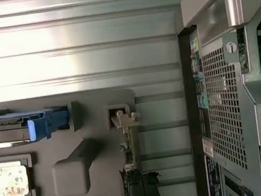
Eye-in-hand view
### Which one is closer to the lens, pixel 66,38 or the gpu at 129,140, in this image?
the gpu at 129,140

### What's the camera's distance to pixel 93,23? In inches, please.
~14.5 in

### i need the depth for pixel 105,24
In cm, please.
~36.8 cm

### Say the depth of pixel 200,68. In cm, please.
~32.5 cm

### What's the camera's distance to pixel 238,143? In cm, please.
~24.5 cm

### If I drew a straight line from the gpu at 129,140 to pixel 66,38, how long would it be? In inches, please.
~6.6 in

